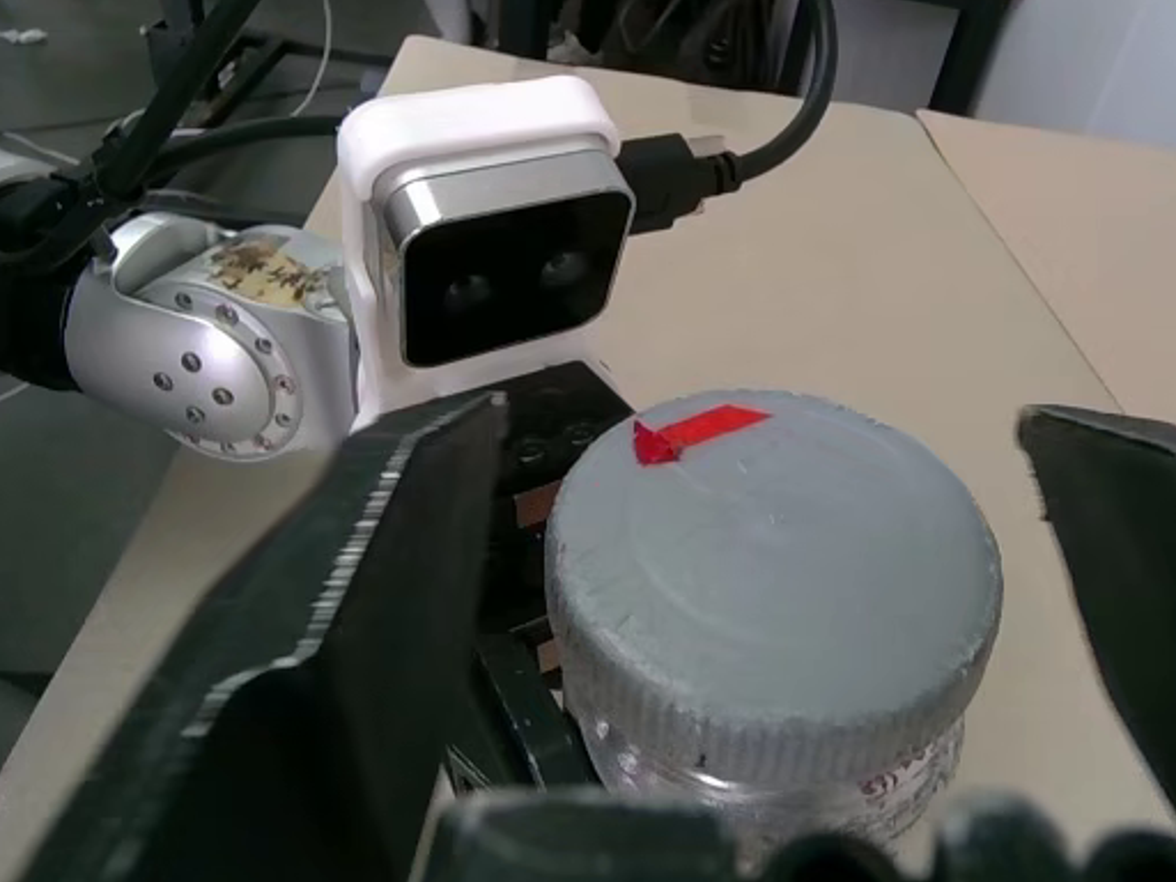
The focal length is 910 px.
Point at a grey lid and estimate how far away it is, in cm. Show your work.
Pixel: (770, 536)
Endpoints: (550, 588), (1000, 588)
Span in pixels = 1000 - 550 = 450 px
Actual span ≈ 4.8 cm
Distance from the camera = focal length × actual span / span in pixels = 910 × 4.8 / 450 = 9.7 cm
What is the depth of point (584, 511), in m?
0.10
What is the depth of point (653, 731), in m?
0.08
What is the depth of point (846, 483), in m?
0.10
